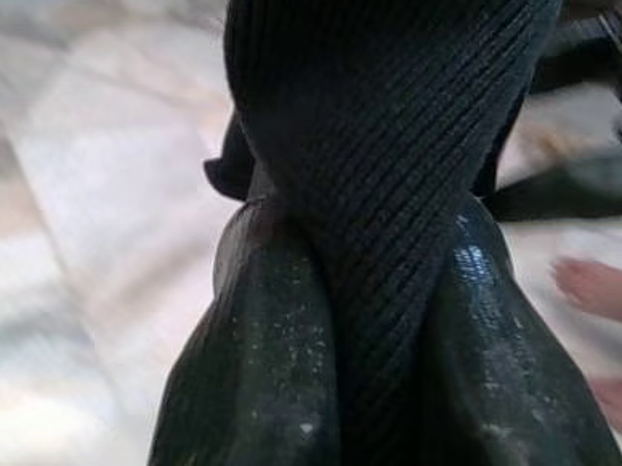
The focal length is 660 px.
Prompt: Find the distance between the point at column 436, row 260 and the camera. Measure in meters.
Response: The point at column 436, row 260 sits about 0.066 meters away.

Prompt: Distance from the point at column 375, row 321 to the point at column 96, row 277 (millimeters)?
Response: It comes to 1019 millimeters.

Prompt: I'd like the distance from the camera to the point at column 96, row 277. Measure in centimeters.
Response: Around 102.3 centimeters.

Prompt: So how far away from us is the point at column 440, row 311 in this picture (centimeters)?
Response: 6.3 centimeters from the camera.

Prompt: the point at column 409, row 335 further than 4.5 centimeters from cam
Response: Yes.

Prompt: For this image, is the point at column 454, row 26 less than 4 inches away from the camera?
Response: Yes.

